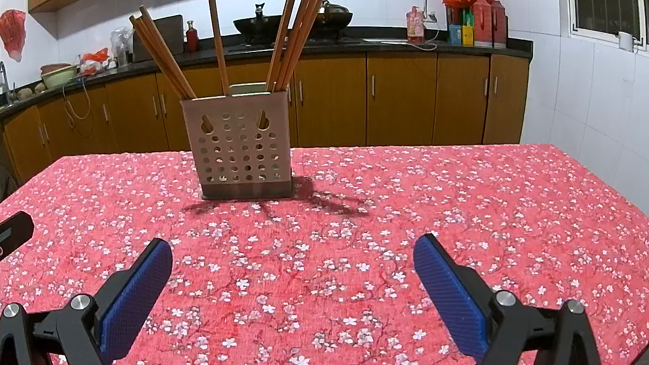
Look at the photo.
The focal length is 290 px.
> Grasp planning: width of the pale perforated utensil holder in inches?
Just about 5.1 inches.
> In three-dimensional space, how far apart are the pale perforated utensil holder at (240, 160) and the chopstick at (284, 26) in inches?
I'd say 7.0 inches.
> What's the distance from my viewpoint to the chopstick at (284, 26) in inches?
11.0 inches or so.
> What's the z-distance of the pale perforated utensil holder from the camera in inches?
About 14.6 inches.
